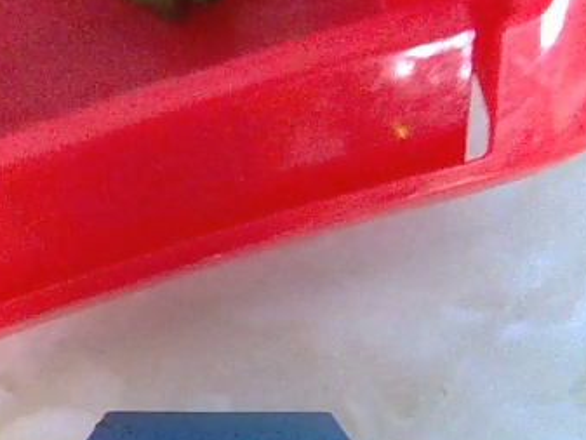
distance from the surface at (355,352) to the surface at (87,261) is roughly 5.4 cm
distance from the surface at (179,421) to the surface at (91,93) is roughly 6.0 cm
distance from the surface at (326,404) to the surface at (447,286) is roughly 3.0 cm
